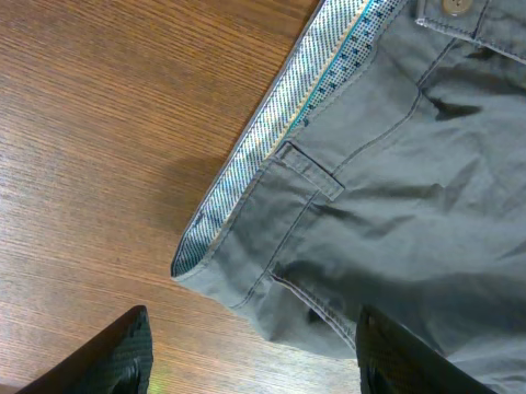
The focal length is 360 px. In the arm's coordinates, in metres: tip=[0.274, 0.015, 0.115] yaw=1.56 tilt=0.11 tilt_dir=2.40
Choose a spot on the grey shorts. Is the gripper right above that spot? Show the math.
Grey shorts: at (416, 207)
Going straight down, the gripper lands at: (239, 178)
Error right in the image ≈ 0.106 m
Error up in the image ≈ -0.017 m
Image right, in the arm's axes = (cos(yaw), sin(yaw)) = (cos(1.56), sin(1.56)) = (0.011, 1.000)
Image up, in the arm's axes = (-sin(yaw), cos(yaw)) = (-1.000, 0.011)
Move = error right × image right + error up × image up = 0.106 × (0.011, 1.000) + (-0.017) × (-1.000, 0.011) = (0.018, 0.106) m
Goal = tip + move = (0.274, 0.015) + (0.018, 0.106) = (0.292, 0.121) m
Distance to move = √(0.018² + 0.106²) = 0.108 m
Lined up (within 0.02 m)? 0.108 ≥ 0.02, so no
